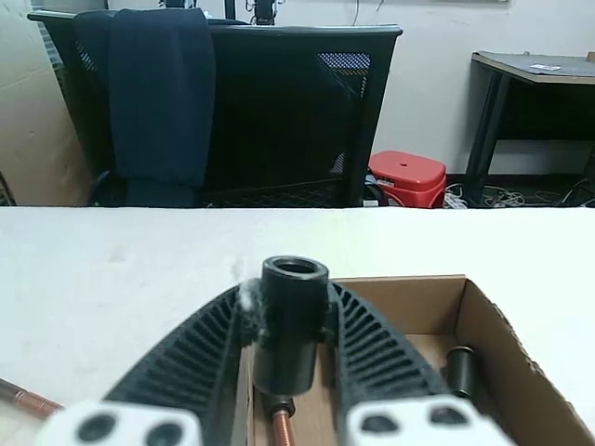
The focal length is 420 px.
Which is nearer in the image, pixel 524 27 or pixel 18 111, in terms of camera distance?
pixel 18 111

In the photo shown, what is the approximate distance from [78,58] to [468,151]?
9.631ft

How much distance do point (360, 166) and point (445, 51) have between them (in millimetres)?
2259

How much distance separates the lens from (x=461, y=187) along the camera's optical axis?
10.493 feet

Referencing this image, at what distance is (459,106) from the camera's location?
2.882 metres

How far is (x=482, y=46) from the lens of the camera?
106.07 inches

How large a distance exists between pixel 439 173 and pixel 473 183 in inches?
55.95

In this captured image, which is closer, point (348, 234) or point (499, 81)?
point (348, 234)

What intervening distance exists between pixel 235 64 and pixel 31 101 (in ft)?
4.323

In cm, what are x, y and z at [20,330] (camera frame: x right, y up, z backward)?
(-21.3, -8.0, -31.3)

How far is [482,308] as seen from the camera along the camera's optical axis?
0.285 m

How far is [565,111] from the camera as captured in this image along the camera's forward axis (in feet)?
9.225

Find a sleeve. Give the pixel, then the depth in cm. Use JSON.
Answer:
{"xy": [290, 334], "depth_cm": 12.7}

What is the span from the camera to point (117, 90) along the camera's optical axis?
1.712 feet

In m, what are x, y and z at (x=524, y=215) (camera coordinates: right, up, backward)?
(0.283, 0.010, -0.543)

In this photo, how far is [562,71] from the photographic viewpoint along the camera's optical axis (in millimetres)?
2228

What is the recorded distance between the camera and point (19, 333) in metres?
0.310

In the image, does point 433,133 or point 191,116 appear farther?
point 433,133
